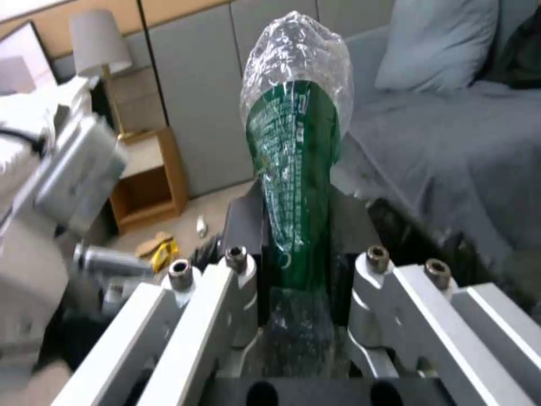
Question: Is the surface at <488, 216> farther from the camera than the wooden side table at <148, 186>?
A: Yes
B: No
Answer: B

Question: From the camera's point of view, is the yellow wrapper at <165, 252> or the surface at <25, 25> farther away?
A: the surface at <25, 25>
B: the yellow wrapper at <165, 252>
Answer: A

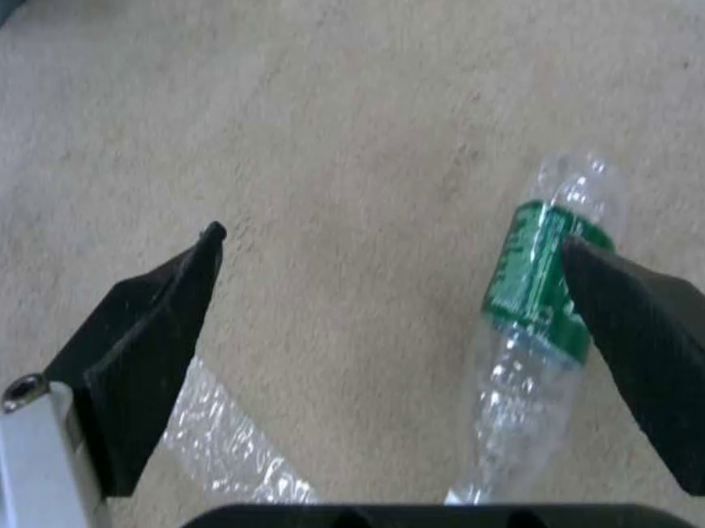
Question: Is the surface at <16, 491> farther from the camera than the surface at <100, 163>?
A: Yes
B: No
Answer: B

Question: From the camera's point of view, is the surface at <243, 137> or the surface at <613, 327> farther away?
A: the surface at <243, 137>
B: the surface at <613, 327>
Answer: A

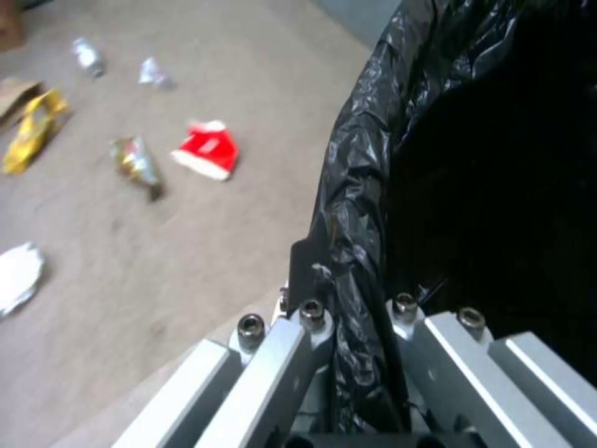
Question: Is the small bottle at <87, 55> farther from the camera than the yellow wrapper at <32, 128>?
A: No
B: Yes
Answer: B

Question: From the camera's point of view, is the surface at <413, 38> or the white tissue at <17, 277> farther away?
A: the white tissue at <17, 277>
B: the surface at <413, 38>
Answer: A

